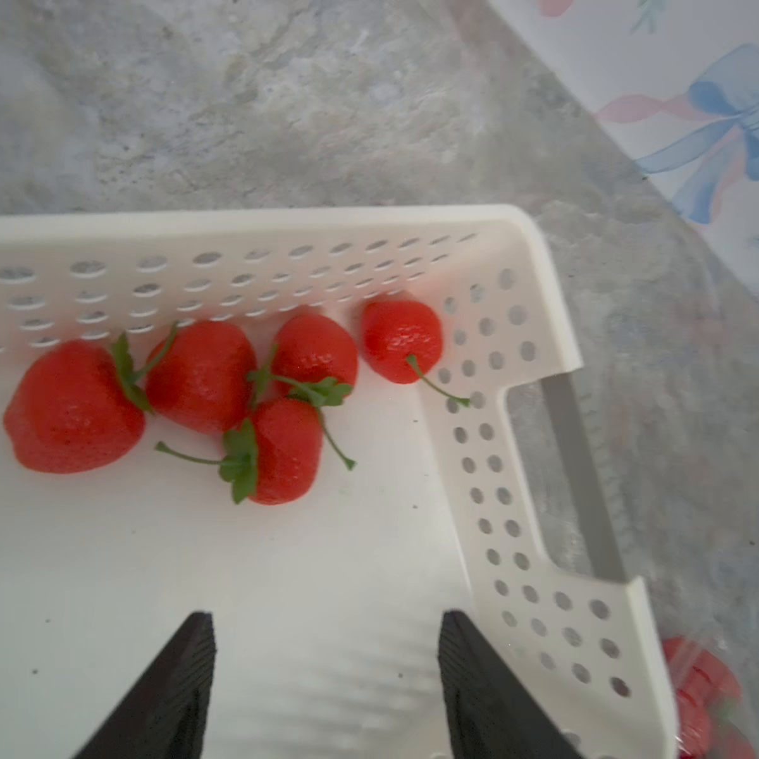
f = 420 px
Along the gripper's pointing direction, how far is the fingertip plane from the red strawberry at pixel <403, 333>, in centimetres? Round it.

12 centimetres

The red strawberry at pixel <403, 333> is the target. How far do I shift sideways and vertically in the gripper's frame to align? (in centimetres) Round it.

right 3 centimetres, up 2 centimetres

